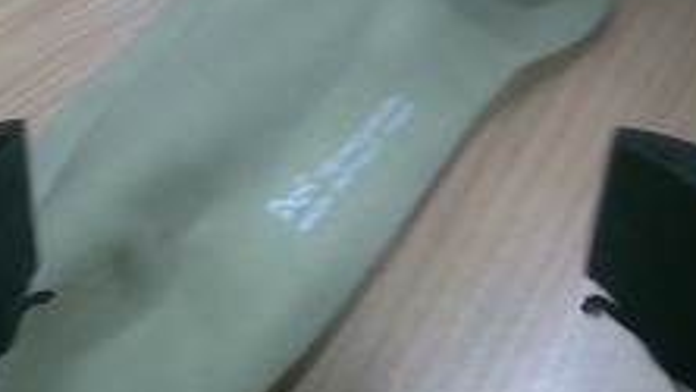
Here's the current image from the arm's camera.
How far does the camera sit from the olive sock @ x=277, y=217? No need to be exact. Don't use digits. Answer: Fifteen centimetres
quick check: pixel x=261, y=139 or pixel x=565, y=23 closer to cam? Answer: Pixel x=261, y=139
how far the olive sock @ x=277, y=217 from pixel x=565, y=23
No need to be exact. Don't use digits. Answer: Ten centimetres
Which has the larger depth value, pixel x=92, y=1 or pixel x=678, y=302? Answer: Pixel x=92, y=1
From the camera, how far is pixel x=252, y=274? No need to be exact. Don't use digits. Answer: Fifteen centimetres
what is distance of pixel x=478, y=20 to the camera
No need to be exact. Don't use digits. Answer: Nineteen centimetres
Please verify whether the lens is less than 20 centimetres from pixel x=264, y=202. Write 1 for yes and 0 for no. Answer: 1
